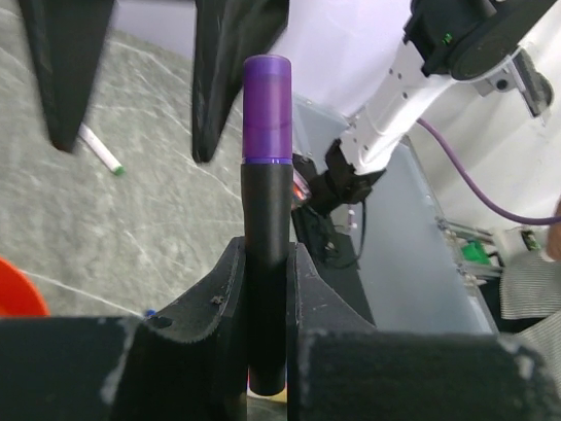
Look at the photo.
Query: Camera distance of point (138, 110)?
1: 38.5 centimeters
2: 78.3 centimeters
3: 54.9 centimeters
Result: 3: 54.9 centimeters
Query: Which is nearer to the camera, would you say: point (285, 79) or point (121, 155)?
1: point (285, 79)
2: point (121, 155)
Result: 1: point (285, 79)
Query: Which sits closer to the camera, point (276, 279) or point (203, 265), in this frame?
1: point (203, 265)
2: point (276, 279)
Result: 2: point (276, 279)
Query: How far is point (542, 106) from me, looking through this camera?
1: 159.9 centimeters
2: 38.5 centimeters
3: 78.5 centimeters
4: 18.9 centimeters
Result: 3: 78.5 centimeters
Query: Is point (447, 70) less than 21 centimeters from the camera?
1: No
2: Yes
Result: 1: No
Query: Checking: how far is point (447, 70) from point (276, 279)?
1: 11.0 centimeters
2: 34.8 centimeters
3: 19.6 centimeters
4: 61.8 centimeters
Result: 2: 34.8 centimeters
